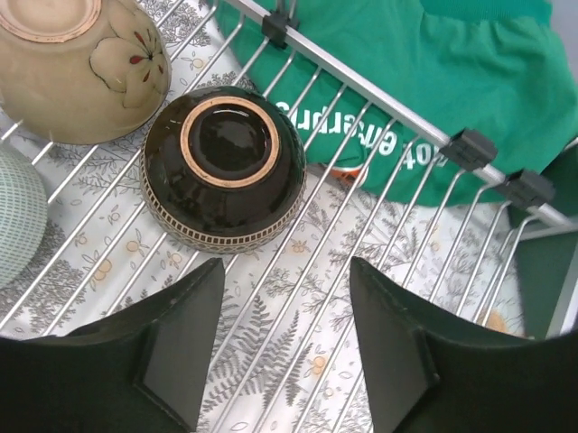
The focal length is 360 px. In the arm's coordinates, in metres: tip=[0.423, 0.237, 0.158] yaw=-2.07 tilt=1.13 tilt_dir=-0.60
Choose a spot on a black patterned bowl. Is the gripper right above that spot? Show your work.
Black patterned bowl: at (223, 155)
Where the gripper would land: (251, 286)
Gap right in the image ≈ -0.029 m
Gap up in the image ≈ 0.063 m
Image right, in the arm's axes = (cos(yaw), sin(yaw)) = (cos(-2.07), sin(-2.07)) = (-0.479, -0.878)
Image up, in the arm's axes = (-sin(yaw), cos(yaw)) = (0.878, -0.479)
Move = gap right · image right + gap up · image up = -0.029 · (-0.479, -0.878) + 0.063 · (0.878, -0.479) = (0.069, -0.005) m
Goal = tip + move = (0.423, 0.237) + (0.069, -0.005) = (0.492, 0.232) m
Length of the move = √(0.069² + (-0.005)²) = 0.069 m
Lined up (within 0.02 m)? 0.069 ≥ 0.02, so no
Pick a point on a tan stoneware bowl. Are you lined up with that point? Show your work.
Tan stoneware bowl: at (85, 65)
Where the gripper would land: (251, 286)
Gap right in the image ≈ -0.104 m
Gap up in the image ≈ 0.107 m
Image right, in the arm's axes = (cos(yaw), sin(yaw)) = (cos(-2.07), sin(-2.07)) = (-0.479, -0.878)
Image up, in the arm's axes = (-sin(yaw), cos(yaw)) = (0.878, -0.479)
Move = gap right · image right + gap up · image up = -0.104 · (-0.479, -0.878) + 0.107 · (0.878, -0.479) = (0.144, 0.040) m
Goal = tip + move = (0.423, 0.237) + (0.144, 0.040) = (0.567, 0.277) m
Length of the move = √(0.144² + 0.040²) = 0.149 m
Lined up (within 0.02 m)? 0.149 ≥ 0.02, so no
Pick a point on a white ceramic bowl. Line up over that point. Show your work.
White ceramic bowl: at (23, 193)
Where the gripper would land: (251, 286)
Gap right in the image ≈ -0.141 m
Gap up in the image ≈ 0.045 m
Image right, in the arm's axes = (cos(yaw), sin(yaw)) = (cos(-2.07), sin(-2.07)) = (-0.479, -0.878)
Image up, in the arm's axes = (-sin(yaw), cos(yaw)) = (0.878, -0.479)
Move = gap right · image right + gap up · image up = -0.141 · (-0.479, -0.878) + 0.045 · (0.878, -0.479) = (0.107, 0.102) m
Goal = tip + move = (0.423, 0.237) + (0.107, 0.102) = (0.530, 0.339) m
Length of the move = √(0.107² + 0.102²) = 0.148 m
Lined up already (within 0.02 m)? 0.148 ≥ 0.02, so no
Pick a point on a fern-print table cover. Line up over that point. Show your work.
Fern-print table cover: at (79, 196)
Where the gripper would land: (251, 286)
Gap right in the image ≈ -0.134 m
Gap up in the image ≈ 0.064 m
Image right, in the arm's axes = (cos(yaw), sin(yaw)) = (cos(-2.07), sin(-2.07)) = (-0.479, -0.878)
Image up, in the arm's axes = (-sin(yaw), cos(yaw)) = (0.878, -0.479)
Move = gap right · image right + gap up · image up = -0.134 · (-0.479, -0.878) + 0.064 · (0.878, -0.479) = (0.120, 0.087) m
Goal = tip + move = (0.423, 0.237) + (0.120, 0.087) = (0.543, 0.324) m
Length of the move = √(0.120² + 0.087²) = 0.148 m
Lined up already (within 0.02 m)? 0.148 ≥ 0.02, so no
